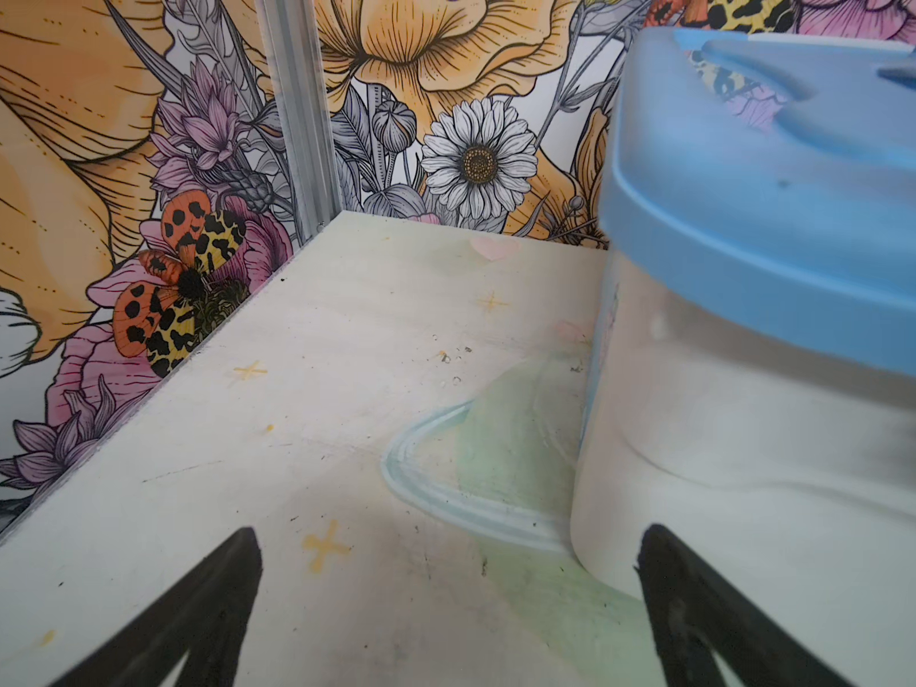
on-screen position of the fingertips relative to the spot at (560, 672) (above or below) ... above
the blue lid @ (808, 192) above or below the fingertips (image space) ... above
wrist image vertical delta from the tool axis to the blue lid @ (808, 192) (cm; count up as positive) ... 8.0
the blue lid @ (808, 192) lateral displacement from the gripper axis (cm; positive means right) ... 5.1
